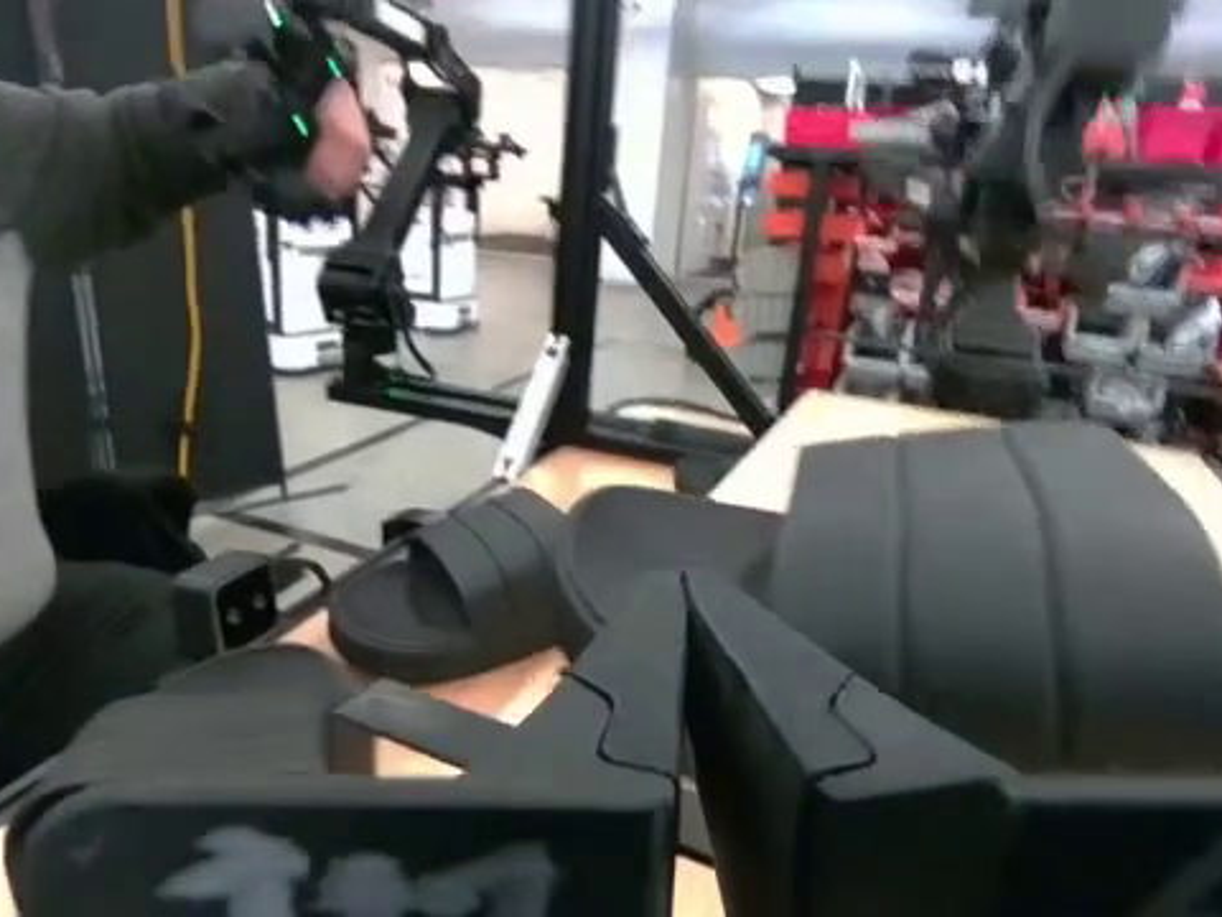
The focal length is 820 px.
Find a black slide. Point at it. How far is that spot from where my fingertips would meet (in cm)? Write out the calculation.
Where the fingertips would meet: at (677, 600), depth ~ 10.9 cm
Black slide: at (449, 612), depth ~ 44.2 cm
Forward = object depth - fingertip depth = 44.2 - 10.9 = 33.3 cm
Right of the fingertips ~ -9.1 cm
Down from the fingertips ~ 6.4 cm
Total distance = sqrt(forward**2 + right**2 + down**2) = sqrt(33.3**2 + (-9.1)**2 + 6.4**2) = 35.1 cm
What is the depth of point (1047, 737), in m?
0.14
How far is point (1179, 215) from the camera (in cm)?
179.2
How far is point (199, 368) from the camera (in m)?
2.19
